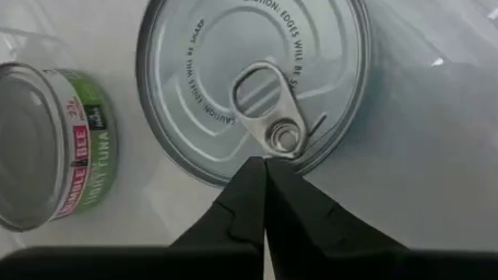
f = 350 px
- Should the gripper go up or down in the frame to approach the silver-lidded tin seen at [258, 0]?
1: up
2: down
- 1
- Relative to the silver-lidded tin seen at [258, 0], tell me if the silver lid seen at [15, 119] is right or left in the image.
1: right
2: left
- 2
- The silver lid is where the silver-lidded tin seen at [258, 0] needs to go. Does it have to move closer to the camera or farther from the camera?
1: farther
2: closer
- 1
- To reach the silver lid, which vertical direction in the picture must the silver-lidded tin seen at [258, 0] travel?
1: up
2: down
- 2
